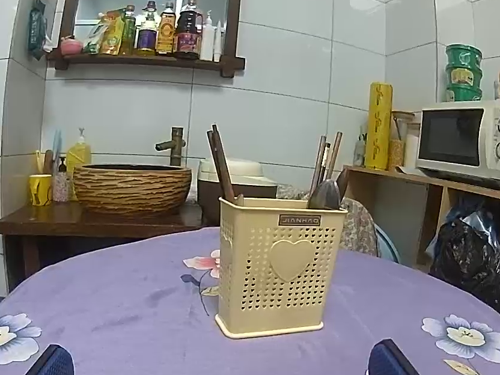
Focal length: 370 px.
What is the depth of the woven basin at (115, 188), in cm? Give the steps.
Actual span ≈ 13.5 cm
Edges: (131, 213), (132, 165)
Apparent span = √((132 − 131)² + (213 − 165)²) = 48 px
Depth = focal length × actual span ÷ apparent span = 370 × 13.5 ÷ 48 = 104.1 cm
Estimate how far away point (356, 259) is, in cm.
76.0
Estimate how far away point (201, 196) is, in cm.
104.7
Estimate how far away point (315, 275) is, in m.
0.431
